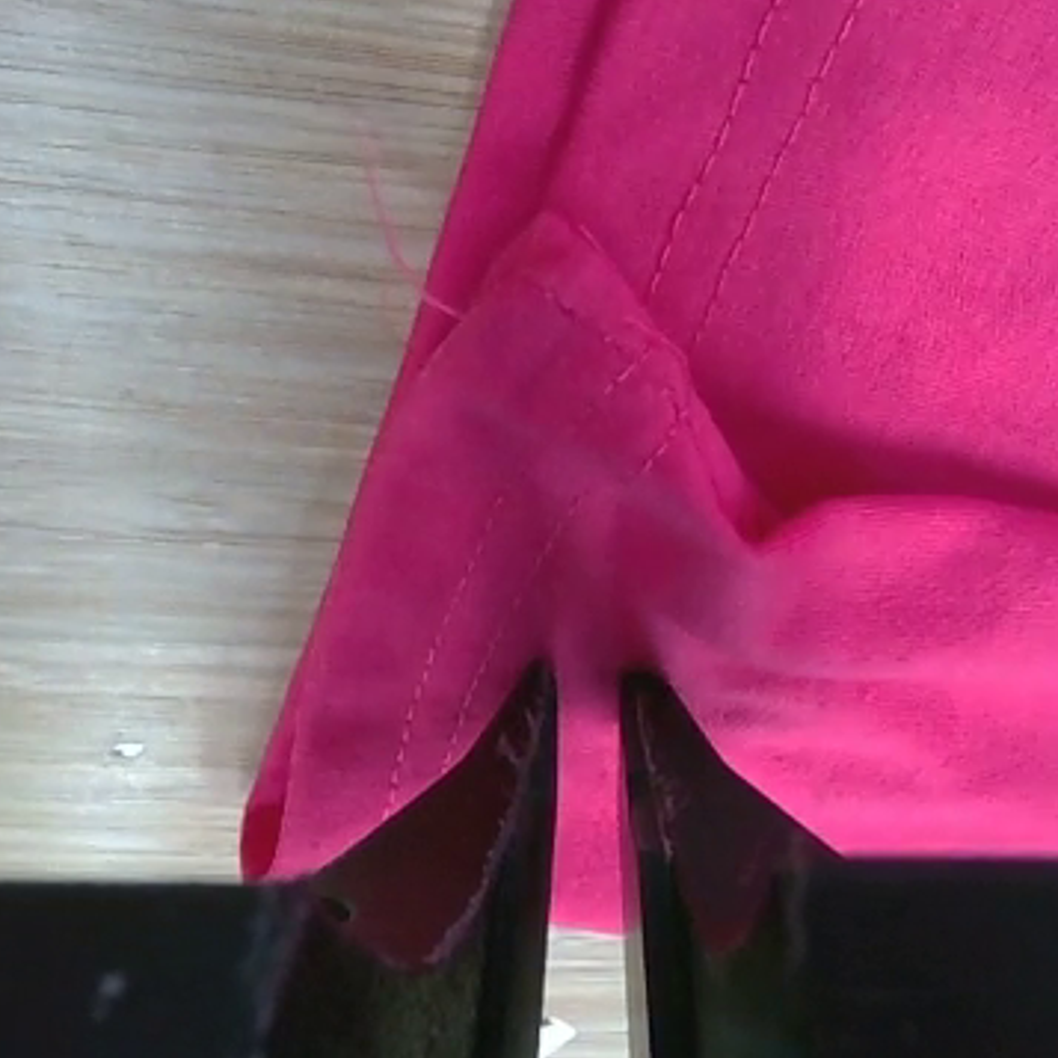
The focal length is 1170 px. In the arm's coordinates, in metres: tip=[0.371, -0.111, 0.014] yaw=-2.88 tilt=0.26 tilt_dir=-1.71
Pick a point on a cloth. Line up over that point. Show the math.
Cloth: at (1003, 262)
Spot straight below the gripper: (592, 685)
Offset right in the image ≈ 0.042 m
Offset up in the image ≈ 0.056 m
Image right, in the arm's axes = (cos(yaw), sin(yaw)) = (cos(-2.88), sin(-2.88)) = (-0.966, -0.259)
Image up, in the arm's axes = (-sin(yaw), cos(yaw)) = (0.259, -0.966)
Move = offset right × image right + offset up × image up = 0.042 × (-0.966, -0.259) + 0.056 × (0.259, -0.966) = (-0.026, -0.065) m
Target = tip + move = (0.371, -0.111) + (-0.026, -0.065) = (0.345, -0.176) m
Length of the move = √((-0.026)² + (-0.065)²) = 0.070 m
Lined up before moving (within 0.02 m)? 0.070 ≥ 0.02, so no
